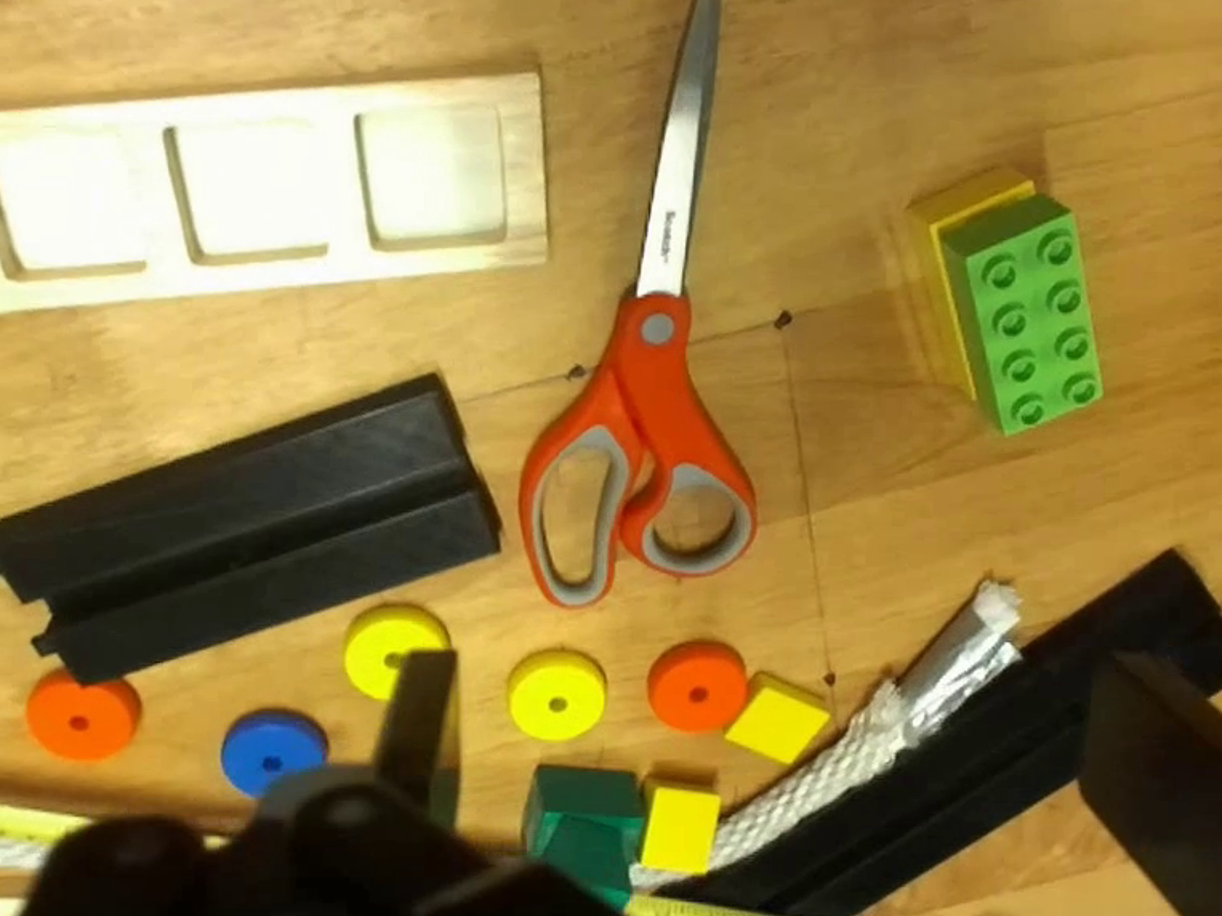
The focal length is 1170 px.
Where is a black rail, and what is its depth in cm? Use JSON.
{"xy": [247, 534], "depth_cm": 38.4}
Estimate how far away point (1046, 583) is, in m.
0.445
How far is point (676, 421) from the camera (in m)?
0.378
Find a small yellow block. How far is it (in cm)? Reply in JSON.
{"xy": [679, 827], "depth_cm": 46.1}
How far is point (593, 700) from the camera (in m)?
0.437
